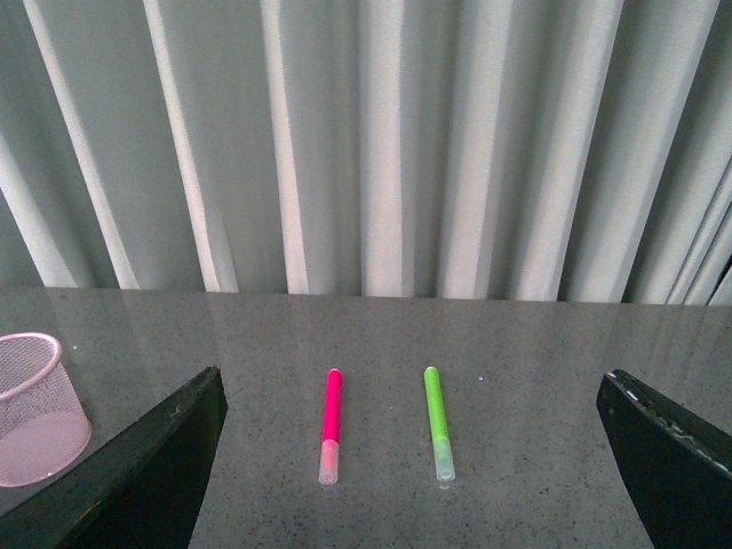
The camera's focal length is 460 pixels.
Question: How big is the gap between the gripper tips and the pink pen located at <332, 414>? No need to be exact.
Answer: 36 cm.

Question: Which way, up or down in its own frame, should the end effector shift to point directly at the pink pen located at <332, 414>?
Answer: Down.

